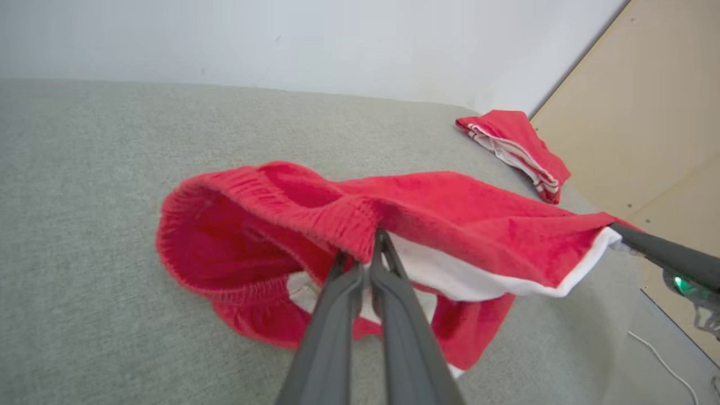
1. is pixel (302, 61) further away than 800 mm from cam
No
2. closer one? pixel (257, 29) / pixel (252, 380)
Pixel (252, 380)
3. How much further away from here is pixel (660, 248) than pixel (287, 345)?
60 mm
